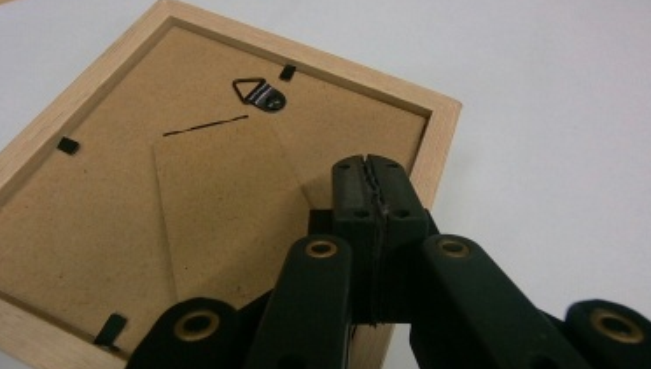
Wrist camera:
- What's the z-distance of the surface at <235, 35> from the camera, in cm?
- 16.0 cm
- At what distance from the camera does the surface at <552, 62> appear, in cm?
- 18.9 cm
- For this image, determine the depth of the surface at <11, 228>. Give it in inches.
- 4.1 in
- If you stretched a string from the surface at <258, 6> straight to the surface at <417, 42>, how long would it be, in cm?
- 8.3 cm
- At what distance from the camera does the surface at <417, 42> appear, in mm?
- 188 mm
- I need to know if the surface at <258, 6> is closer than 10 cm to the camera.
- no
